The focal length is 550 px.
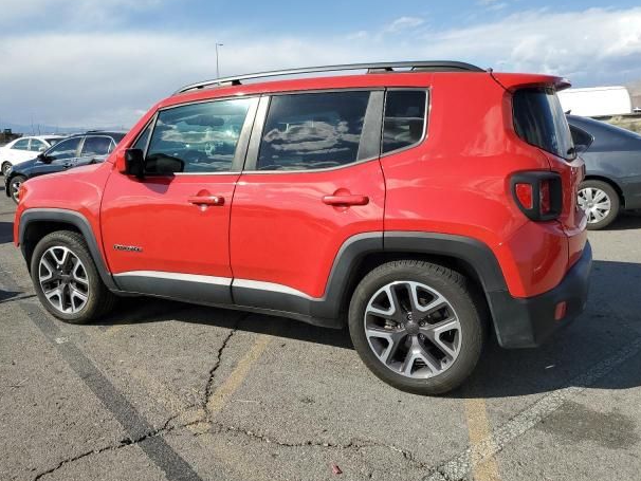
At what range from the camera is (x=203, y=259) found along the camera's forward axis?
12.2 ft

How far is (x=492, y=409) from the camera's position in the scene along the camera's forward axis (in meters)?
3.06

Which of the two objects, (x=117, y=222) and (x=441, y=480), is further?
(x=117, y=222)

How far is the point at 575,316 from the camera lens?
3.19 m

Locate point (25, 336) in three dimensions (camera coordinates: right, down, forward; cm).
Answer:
(-227, 74, 422)

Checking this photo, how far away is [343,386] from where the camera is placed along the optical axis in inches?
131

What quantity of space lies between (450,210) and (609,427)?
1.38 m

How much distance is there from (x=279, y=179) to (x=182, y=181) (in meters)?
0.78

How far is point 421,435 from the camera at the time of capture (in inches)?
111

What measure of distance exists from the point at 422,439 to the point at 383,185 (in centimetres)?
136

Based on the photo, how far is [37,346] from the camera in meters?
4.03

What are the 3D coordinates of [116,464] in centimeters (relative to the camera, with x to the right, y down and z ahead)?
(-96, 106, 259)

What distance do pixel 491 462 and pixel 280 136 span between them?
221cm

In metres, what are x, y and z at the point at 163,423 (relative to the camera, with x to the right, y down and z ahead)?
(-0.84, 0.98, 2.94)

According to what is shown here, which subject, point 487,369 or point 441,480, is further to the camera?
point 487,369

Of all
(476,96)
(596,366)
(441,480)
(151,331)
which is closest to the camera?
(441,480)

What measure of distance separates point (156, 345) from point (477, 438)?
2.36m

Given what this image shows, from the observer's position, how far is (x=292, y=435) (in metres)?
2.83

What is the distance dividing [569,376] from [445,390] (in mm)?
876

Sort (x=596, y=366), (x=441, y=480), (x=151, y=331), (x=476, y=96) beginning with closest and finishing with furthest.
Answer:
(x=441, y=480)
(x=476, y=96)
(x=596, y=366)
(x=151, y=331)

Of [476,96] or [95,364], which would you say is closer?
[476,96]

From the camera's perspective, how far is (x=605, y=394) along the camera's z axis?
3180 mm

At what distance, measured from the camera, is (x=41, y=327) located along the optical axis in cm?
442
